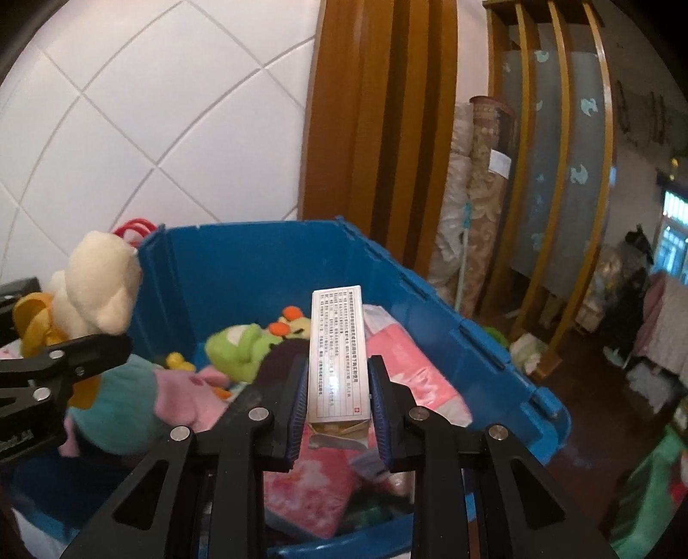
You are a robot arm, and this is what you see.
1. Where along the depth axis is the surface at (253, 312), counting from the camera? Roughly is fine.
0.58 metres
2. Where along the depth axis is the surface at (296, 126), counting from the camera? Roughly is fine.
0.64 metres
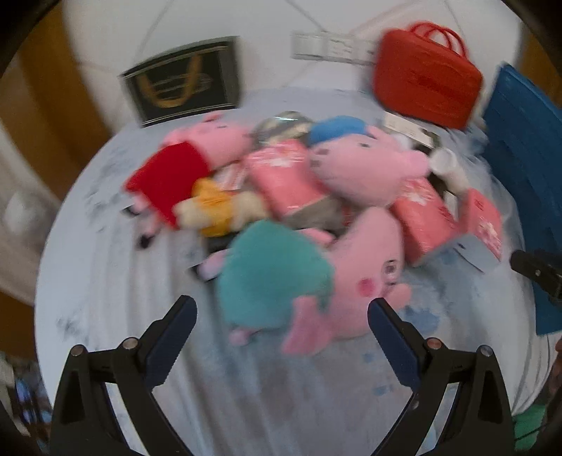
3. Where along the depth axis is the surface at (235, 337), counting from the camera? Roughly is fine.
0.22 metres
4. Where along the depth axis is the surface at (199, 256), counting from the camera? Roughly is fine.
0.26 metres
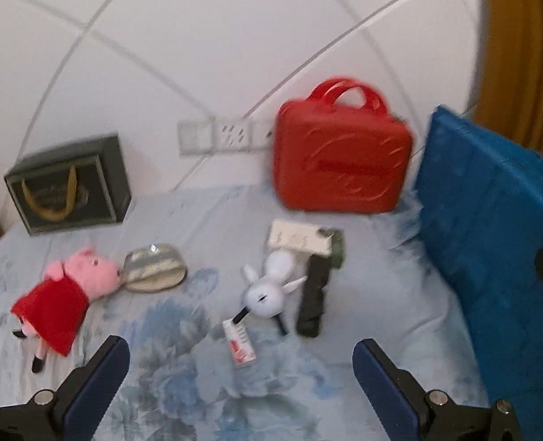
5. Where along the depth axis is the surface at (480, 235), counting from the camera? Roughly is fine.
0.35 metres
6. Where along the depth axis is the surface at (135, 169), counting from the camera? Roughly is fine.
0.63 metres
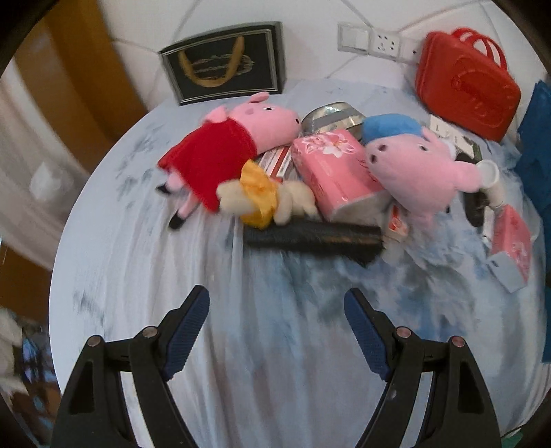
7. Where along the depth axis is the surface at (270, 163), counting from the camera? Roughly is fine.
0.27 metres
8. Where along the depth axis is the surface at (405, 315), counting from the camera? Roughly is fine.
0.20 metres
